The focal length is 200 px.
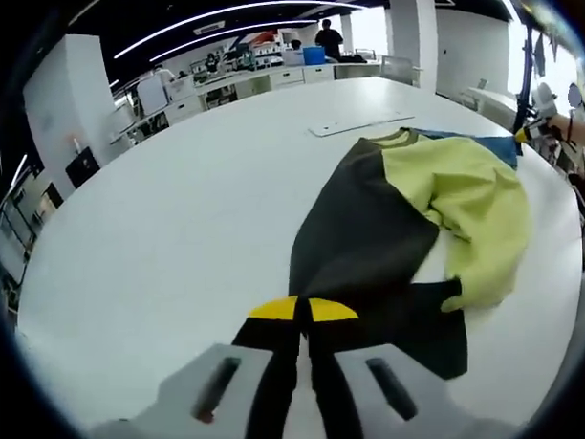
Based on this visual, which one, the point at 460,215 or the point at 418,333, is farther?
the point at 460,215

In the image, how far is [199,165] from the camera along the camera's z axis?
353 mm

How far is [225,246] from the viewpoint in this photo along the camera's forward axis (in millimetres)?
208

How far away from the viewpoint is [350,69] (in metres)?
2.299

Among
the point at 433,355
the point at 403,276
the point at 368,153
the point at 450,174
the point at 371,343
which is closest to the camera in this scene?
the point at 371,343

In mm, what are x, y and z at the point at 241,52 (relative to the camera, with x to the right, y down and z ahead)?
(-1434, -4454, 3895)

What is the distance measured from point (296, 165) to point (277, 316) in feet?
0.780

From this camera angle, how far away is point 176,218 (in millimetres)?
255

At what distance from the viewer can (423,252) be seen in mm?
159

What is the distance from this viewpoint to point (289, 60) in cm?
216.2

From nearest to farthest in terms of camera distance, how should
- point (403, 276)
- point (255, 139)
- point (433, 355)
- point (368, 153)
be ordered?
point (433, 355), point (403, 276), point (368, 153), point (255, 139)

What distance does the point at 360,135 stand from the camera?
1.124 ft

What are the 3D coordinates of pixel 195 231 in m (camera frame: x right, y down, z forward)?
(-0.121, 0.016, 0.231)

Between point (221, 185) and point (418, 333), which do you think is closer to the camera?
point (418, 333)

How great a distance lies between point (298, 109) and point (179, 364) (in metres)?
0.587

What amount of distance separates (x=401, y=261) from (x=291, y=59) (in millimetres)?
2971

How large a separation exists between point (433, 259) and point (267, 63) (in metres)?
5.806

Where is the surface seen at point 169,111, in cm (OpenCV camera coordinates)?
(-122.1, -104.3, 150.1)

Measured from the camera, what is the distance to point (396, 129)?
0.348 meters

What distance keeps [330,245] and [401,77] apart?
293.0 cm

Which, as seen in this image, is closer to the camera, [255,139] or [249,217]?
[249,217]

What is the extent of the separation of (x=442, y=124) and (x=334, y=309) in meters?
0.525

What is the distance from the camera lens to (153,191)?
32.5 centimetres
